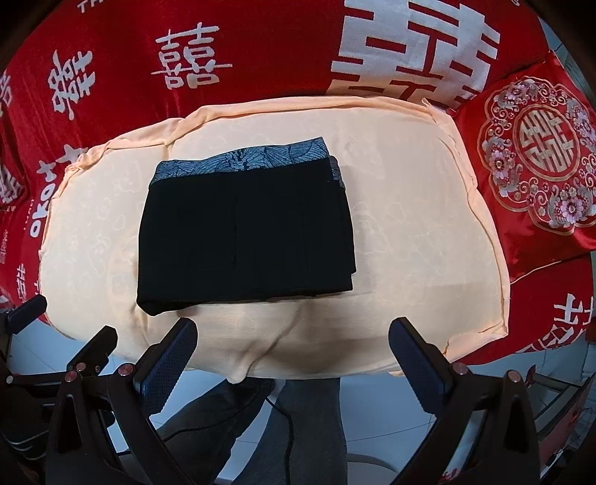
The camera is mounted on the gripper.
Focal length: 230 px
Tell me if the point at [426, 360] is nearer to the camera than 10 cm. Write 1 for yes and 0 for no. 1
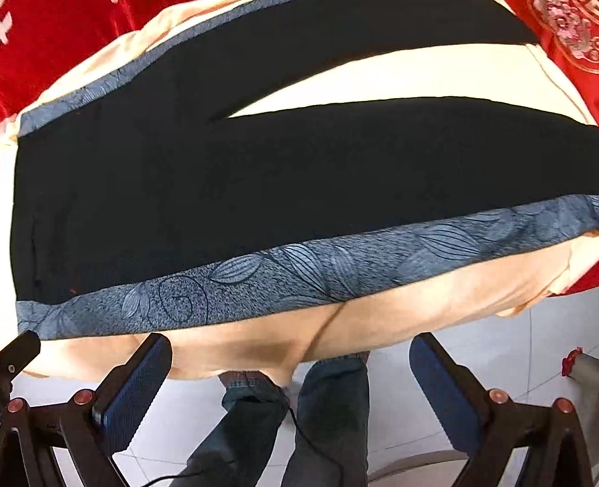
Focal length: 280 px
Tell me if the point at [265, 102] is nearer to the camera than 10 cm. Write 1 for yes and 0 for no. 0
